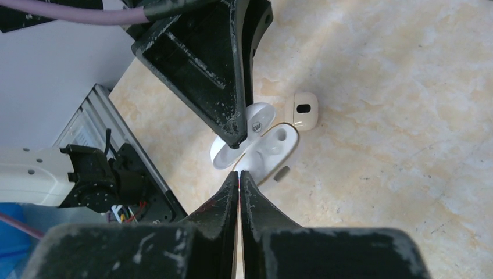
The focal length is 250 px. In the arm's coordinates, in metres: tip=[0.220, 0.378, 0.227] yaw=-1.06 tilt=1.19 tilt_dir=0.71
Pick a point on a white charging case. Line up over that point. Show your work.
White charging case: at (265, 152)
Spot straight below the gripper: (313, 196)
Error right in the image ≈ 0.010 m (measured parallel to the ground, though from here the point appears left of the landing spot)
Error up in the image ≈ 0.016 m
Image right, in the arm's axes = (cos(yaw), sin(yaw)) = (cos(-1.06), sin(-1.06)) = (0.489, -0.872)
Image up, in the arm's axes = (-sin(yaw), cos(yaw)) = (0.872, 0.489)
Move = error right × image right + error up × image up = 0.010 × (0.489, -0.872) + 0.016 × (0.872, 0.489) = (0.019, -0.001) m
New position = tip + move = (0.220, 0.378) + (0.019, -0.001) = (0.239, 0.377) m
Length of the move = √(0.019² + (-0.001)²) = 0.019 m
Lined up already (within 0.02 m)? 0.019 < 0.02, so yes
